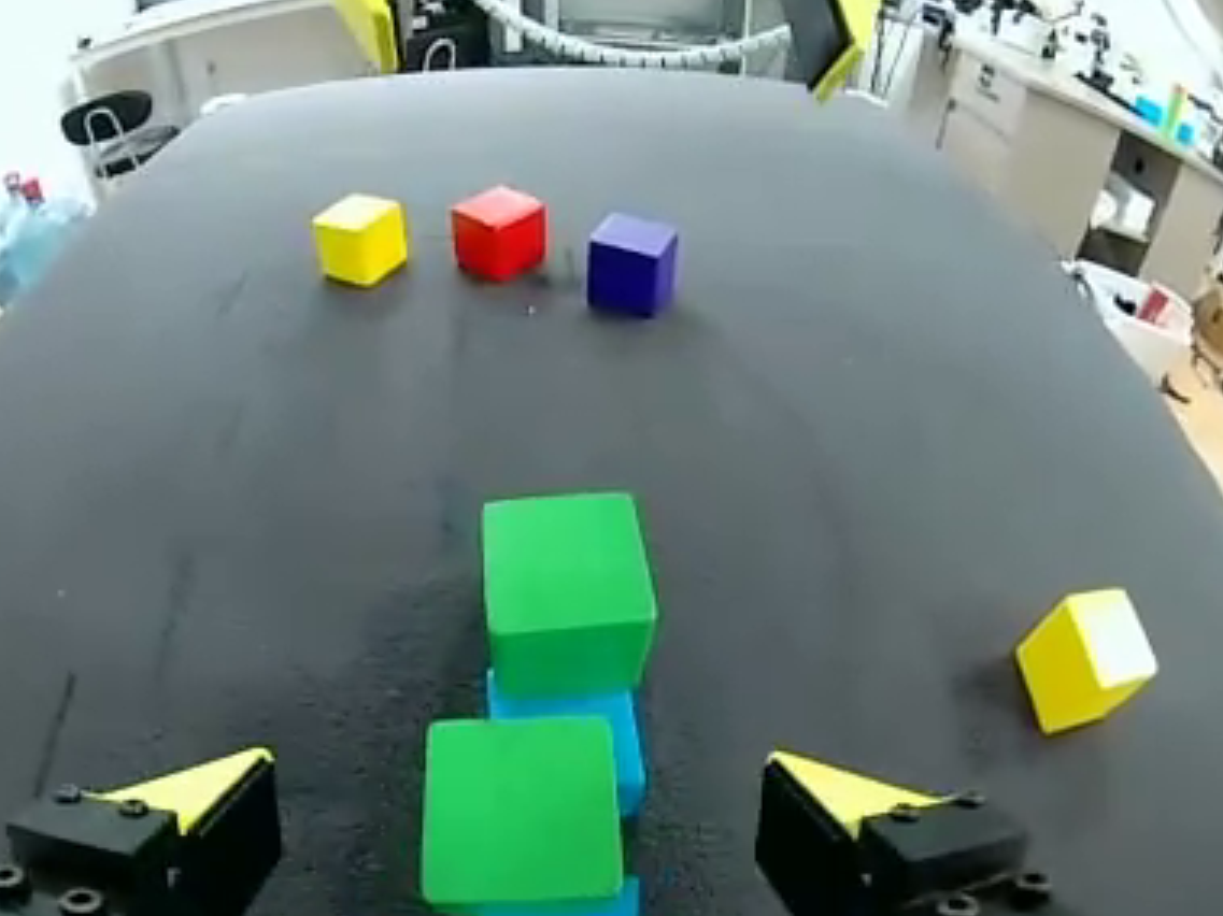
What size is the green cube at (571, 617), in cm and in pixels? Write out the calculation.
Actual span ≈ 4.0 cm
Edges: (562, 498), (577, 694)
Span in the image = sqrt((577 - 562)^2 + (694 - 498)^2) = 197 px
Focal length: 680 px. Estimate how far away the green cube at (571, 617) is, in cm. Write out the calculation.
Depth = focal length * actual span / span in the image = 680 * 4.0 / 197 = 13.8 cm
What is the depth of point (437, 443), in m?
0.233
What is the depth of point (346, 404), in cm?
24.8
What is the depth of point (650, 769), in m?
0.161
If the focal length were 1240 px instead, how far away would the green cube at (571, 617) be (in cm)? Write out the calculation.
Depth = focal length * actual span / span in the image = 1240 * 4.0 / 197 = 25.2 cm
